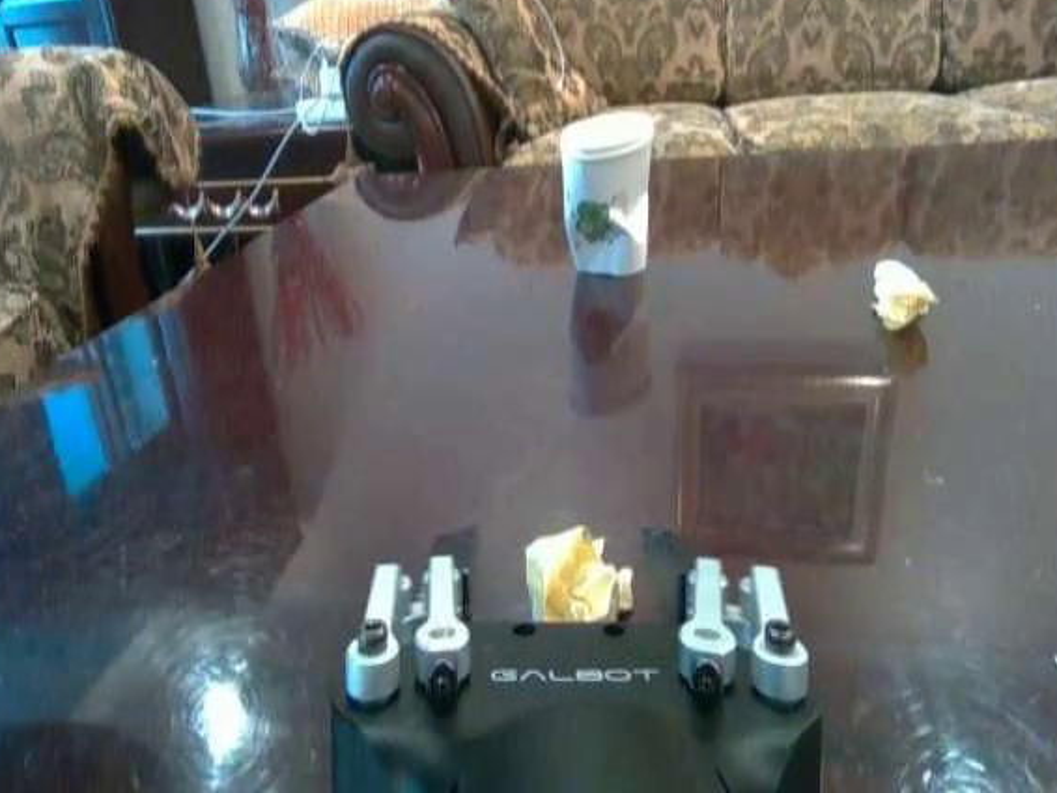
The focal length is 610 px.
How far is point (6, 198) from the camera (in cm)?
85.0
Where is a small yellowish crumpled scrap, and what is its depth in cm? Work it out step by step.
Position in the image: (572, 573)
Edge pixels: (527, 573), (620, 573)
Apparent size = 620 - 527 = 93 px
Physical size: about 3.1 cm
Depth = focal length * physical size / apparent size = 610 * 3.1 / 93 = 20.3 cm
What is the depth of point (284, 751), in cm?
17.4
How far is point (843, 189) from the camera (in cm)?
58.2
